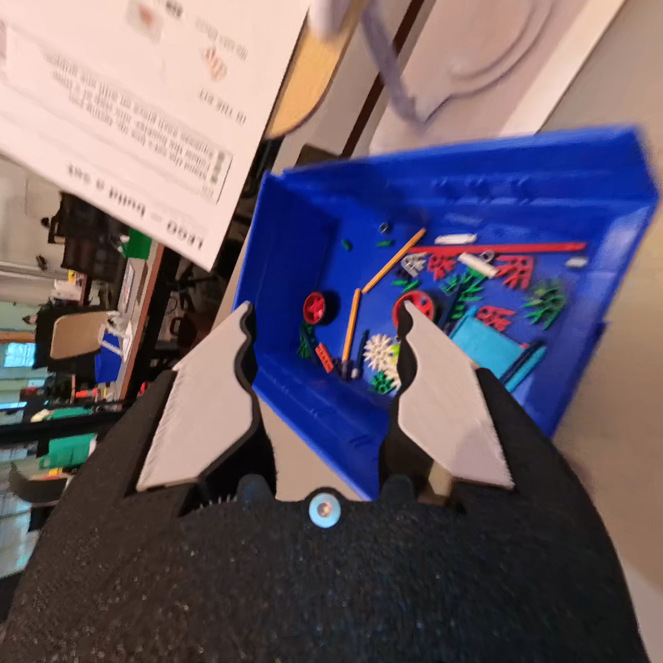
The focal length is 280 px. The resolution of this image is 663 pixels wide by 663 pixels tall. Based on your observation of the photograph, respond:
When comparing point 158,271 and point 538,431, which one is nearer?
point 538,431

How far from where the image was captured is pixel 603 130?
11.1 cm

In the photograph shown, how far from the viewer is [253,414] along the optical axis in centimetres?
7.4

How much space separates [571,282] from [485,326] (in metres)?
0.059

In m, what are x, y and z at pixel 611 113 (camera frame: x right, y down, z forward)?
(0.186, -0.145, 0.185)

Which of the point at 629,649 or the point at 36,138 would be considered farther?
the point at 36,138

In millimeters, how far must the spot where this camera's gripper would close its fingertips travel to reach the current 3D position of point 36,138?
215

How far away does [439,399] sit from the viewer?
0.079 metres

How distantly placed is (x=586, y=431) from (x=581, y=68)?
0.253 m

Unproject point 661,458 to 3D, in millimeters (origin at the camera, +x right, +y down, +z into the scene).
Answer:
(190, 73, 160)

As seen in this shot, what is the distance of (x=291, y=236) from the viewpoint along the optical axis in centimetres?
32.8

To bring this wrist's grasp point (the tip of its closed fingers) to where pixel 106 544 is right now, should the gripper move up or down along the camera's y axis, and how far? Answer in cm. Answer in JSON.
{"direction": "down", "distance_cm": 5.4}

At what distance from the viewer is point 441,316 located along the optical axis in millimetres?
249

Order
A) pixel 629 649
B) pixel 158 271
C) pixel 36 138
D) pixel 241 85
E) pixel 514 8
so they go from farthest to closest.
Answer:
pixel 158 271, pixel 514 8, pixel 36 138, pixel 241 85, pixel 629 649

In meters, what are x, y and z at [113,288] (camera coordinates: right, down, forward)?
(-1.693, -0.336, 2.156)

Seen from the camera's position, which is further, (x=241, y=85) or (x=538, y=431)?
(x=241, y=85)

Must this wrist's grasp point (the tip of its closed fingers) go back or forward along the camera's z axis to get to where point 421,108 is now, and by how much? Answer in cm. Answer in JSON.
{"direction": "forward", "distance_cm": 12.5}

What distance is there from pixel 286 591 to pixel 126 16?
0.252 m

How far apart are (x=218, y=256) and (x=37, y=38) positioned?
14.4cm

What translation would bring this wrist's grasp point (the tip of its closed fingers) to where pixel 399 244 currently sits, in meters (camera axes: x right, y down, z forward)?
(0.071, -0.074, 0.137)

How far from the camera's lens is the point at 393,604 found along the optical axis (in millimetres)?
41

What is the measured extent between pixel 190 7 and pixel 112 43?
0.162 ft

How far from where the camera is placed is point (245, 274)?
0.312 m

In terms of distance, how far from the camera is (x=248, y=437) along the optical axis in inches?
2.70

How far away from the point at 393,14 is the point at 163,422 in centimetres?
47.0

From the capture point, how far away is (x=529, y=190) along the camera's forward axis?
15.9 centimetres

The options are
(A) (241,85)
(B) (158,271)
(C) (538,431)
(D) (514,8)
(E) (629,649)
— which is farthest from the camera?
(B) (158,271)
